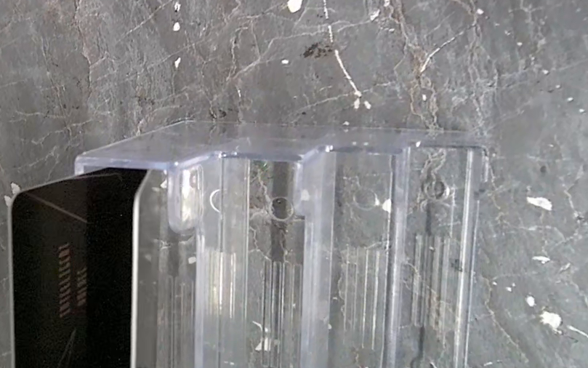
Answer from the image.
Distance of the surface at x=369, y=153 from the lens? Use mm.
About 196 millimeters.

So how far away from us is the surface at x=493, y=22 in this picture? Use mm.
That's 187 millimeters.

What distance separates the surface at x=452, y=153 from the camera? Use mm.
About 195 millimeters.

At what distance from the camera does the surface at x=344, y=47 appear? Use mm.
Approximately 189 millimeters.

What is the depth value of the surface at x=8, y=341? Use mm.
Around 217 millimeters.

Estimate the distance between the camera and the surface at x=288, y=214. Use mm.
Around 200 millimeters.

